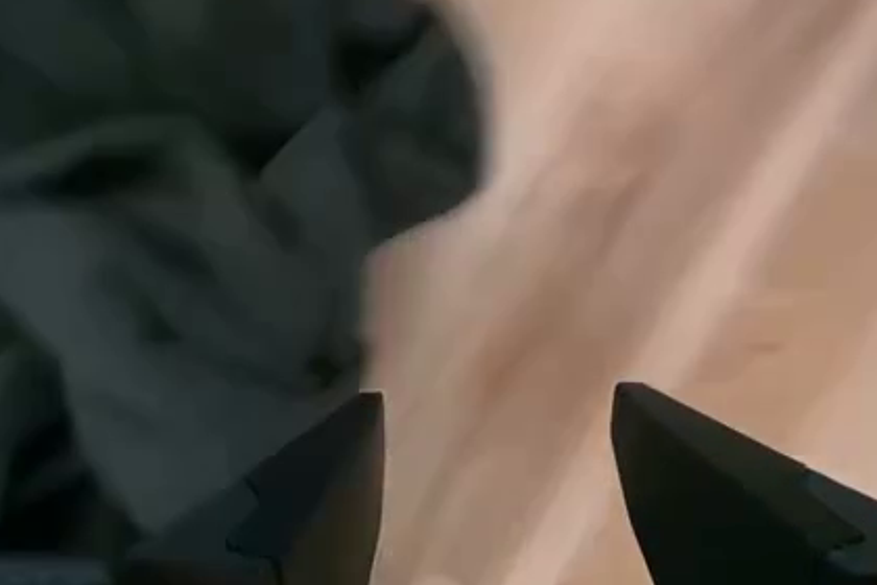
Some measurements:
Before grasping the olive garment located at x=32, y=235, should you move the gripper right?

no

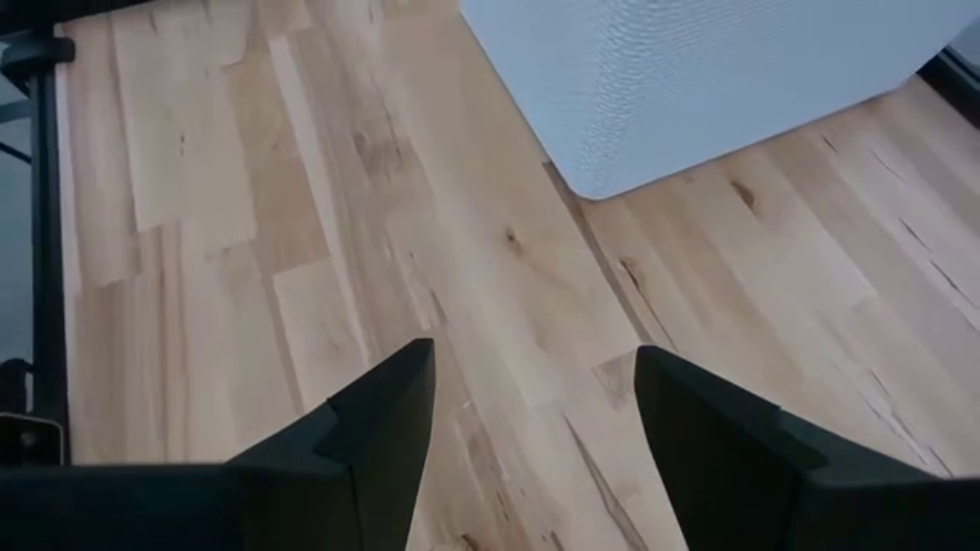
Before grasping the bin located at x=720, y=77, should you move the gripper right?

yes

